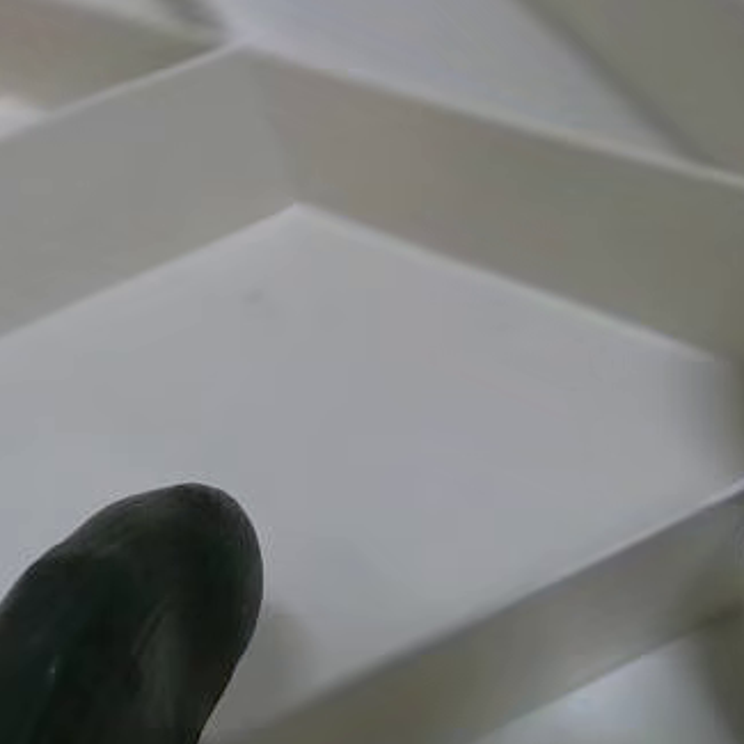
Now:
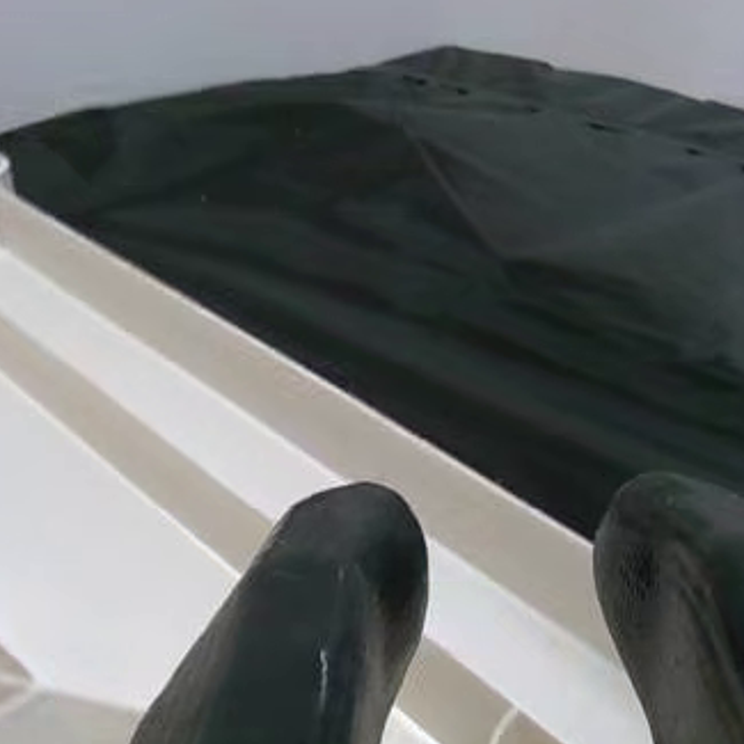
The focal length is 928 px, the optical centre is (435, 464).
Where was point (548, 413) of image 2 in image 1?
out of view
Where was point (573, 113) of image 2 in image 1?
out of view
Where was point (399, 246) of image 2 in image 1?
out of view
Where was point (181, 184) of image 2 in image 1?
out of view
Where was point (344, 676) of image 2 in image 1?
on the gripper
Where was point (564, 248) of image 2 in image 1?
out of view
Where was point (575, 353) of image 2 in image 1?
out of view
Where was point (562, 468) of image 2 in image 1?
out of view
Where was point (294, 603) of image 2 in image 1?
on the gripper
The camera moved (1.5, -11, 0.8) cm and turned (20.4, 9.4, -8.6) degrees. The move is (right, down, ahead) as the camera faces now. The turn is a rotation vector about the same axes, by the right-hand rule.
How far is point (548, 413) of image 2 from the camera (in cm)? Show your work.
Same point in image 1: out of view, so can't triangulate
Depth: about 35.2 cm
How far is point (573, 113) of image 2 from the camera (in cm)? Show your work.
Same point in image 1: out of view, so can't triangulate
Depth: about 68.9 cm
